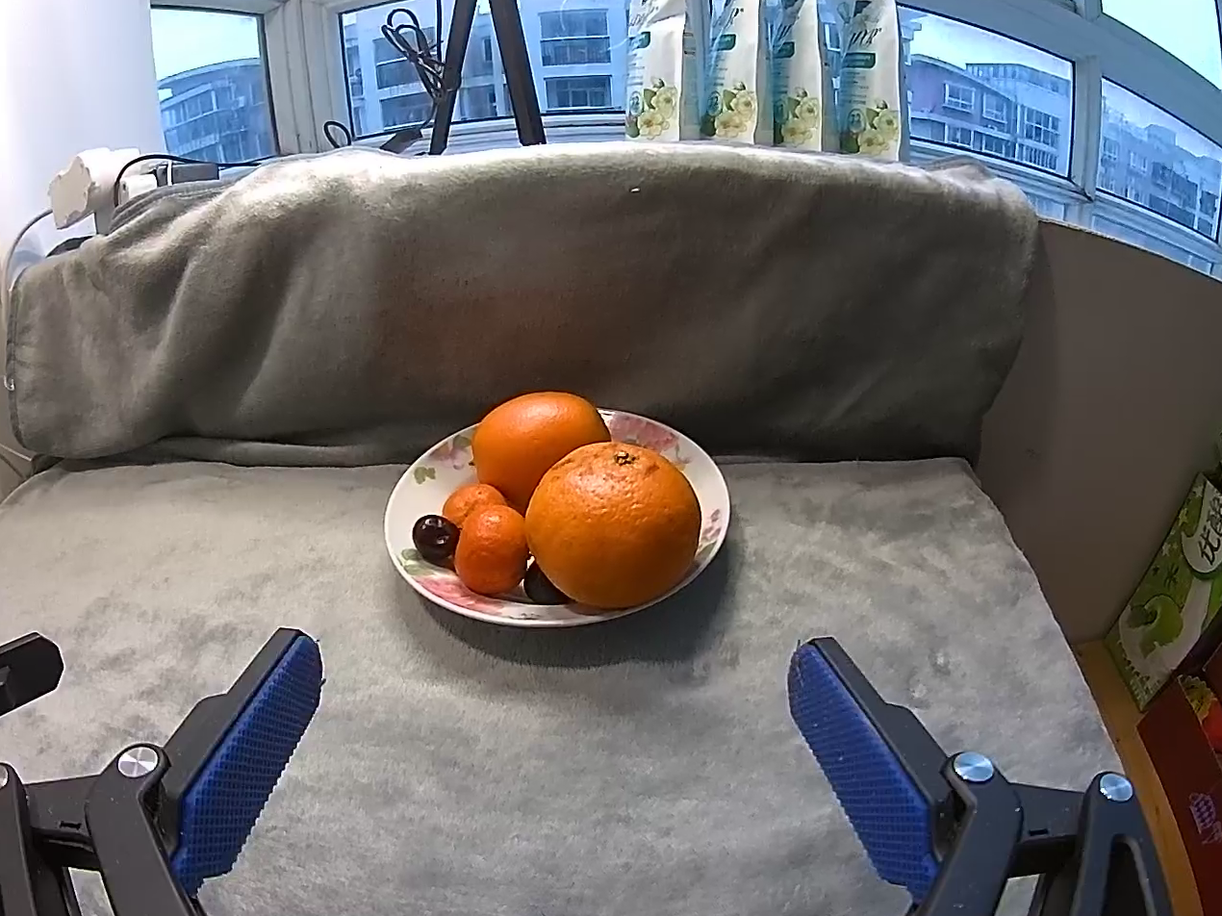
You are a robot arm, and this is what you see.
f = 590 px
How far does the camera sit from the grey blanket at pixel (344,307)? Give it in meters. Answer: 0.339 m.
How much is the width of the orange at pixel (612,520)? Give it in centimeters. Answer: 7.1 cm.
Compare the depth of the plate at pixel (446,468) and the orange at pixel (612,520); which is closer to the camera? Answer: The orange.
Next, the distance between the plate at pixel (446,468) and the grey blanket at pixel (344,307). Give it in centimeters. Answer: 11.9 cm.
